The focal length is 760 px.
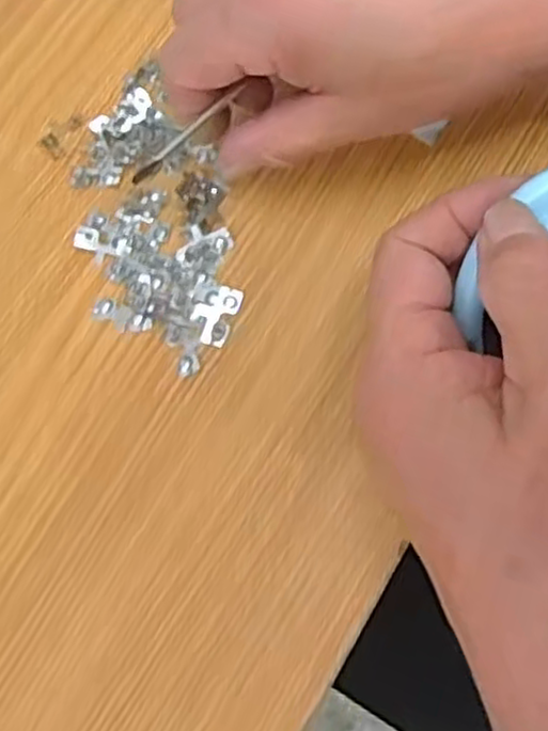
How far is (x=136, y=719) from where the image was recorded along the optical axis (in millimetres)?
274

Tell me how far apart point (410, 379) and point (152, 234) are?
0.141 metres

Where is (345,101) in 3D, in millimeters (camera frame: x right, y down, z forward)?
(22, -81, 223)

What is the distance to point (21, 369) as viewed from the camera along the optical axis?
29.7 centimetres

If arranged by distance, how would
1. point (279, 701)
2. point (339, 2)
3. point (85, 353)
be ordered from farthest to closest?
point (85, 353)
point (279, 701)
point (339, 2)

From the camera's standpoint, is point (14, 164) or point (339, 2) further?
point (14, 164)

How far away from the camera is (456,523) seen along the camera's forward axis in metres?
0.188

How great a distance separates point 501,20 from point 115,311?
0.174m

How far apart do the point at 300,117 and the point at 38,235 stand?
0.402 ft

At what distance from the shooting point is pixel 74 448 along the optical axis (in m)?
0.289

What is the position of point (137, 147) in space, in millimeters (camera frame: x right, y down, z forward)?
(-54, -87, 300)

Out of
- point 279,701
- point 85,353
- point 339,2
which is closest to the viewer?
point 339,2

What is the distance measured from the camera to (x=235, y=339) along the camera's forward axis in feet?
0.933

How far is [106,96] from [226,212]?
0.075 meters

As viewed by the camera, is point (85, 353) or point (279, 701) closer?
point (279, 701)

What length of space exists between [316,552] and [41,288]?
140mm

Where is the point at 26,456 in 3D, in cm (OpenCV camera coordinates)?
(-8.4, 2.7, 29.1)

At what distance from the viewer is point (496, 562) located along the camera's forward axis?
0.182 meters

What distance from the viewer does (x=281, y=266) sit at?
0.942 feet

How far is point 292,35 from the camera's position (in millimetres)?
203

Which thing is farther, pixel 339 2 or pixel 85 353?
pixel 85 353

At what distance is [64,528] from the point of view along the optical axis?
28.4 cm

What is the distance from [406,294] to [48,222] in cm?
16.2
